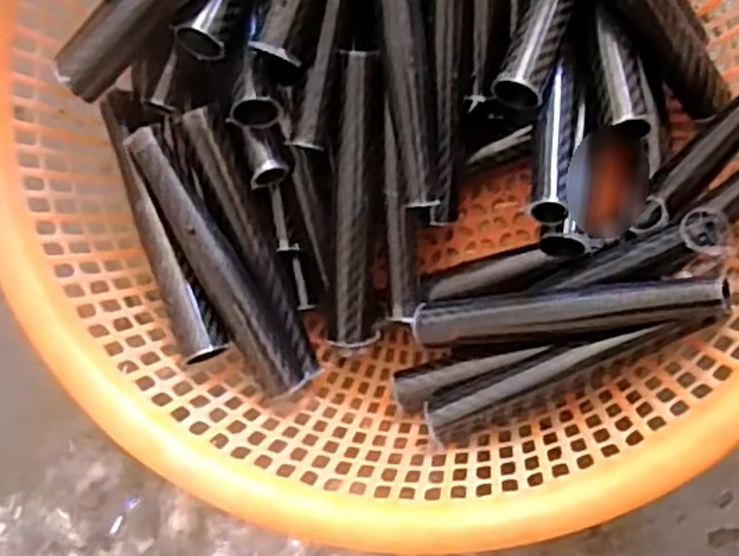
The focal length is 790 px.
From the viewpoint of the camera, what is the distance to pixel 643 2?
0.374m

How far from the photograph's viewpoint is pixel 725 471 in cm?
42.4

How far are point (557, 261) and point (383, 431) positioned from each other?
12.5 centimetres

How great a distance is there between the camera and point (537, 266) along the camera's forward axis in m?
0.394

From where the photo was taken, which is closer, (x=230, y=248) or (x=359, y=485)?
(x=359, y=485)

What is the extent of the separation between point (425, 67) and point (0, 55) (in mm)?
201

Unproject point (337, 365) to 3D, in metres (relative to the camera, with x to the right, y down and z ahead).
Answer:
(-0.018, 0.051, 0.452)

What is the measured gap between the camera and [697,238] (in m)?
0.341

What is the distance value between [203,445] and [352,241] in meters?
0.125

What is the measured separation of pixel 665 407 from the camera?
337 millimetres

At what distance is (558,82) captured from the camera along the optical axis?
15.22 inches

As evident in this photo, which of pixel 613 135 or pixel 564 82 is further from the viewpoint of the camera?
pixel 613 135

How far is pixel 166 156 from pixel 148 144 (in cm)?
1.0

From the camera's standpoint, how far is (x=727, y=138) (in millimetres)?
367

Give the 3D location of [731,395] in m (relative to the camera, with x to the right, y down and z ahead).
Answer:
(0.145, 0.047, 0.311)

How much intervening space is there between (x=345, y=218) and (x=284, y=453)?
12.1cm

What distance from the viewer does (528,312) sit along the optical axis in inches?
14.89

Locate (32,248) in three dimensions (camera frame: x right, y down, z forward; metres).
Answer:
(-0.157, -0.013, 0.372)

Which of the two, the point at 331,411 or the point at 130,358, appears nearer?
the point at 130,358

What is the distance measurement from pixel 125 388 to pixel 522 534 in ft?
0.613

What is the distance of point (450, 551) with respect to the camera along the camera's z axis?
0.322m
